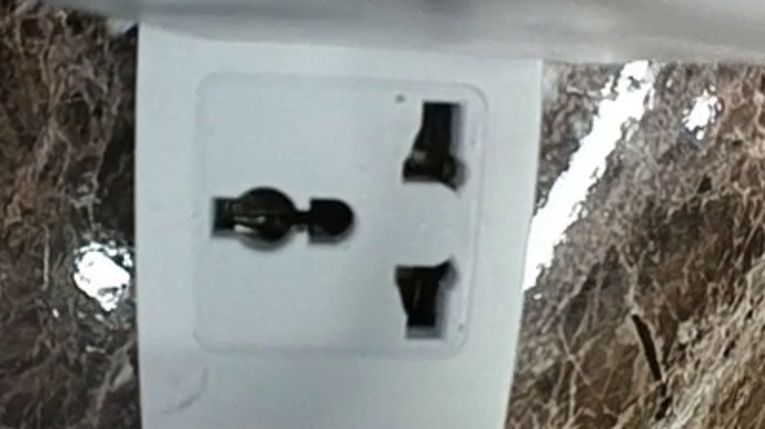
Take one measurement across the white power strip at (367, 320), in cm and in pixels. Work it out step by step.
Real size ≈ 4.7 cm
Edges: (140, 313), (518, 325)
Size in the image = √((518 - 140)² + (325 - 313)²) = 378 px
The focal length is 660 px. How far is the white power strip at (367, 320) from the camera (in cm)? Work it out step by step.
Depth = focal length × real size / size in the image = 660 × 4.7 / 378 = 8.2 cm
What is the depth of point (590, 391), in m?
0.112
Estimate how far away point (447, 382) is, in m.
0.079
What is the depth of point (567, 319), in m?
0.110
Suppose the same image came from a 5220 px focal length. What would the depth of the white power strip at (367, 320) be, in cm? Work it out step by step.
Depth = focal length × real size / size in the image = 5220 × 4.7 / 378 = 64.9 cm
